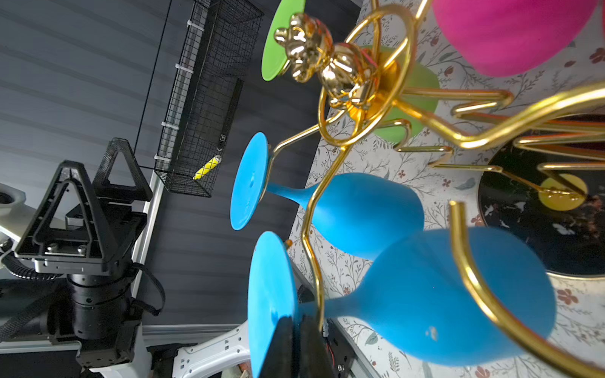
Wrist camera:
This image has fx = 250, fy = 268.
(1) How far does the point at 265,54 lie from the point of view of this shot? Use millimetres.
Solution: 241 millimetres.
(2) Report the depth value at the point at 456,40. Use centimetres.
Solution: 20.1 centimetres.
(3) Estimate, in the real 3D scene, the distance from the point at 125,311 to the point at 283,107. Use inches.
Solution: 22.1 inches.
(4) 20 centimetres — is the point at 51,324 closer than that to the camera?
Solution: No.
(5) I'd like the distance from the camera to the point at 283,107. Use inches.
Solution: 28.0 inches.
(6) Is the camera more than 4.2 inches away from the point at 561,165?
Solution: Yes.
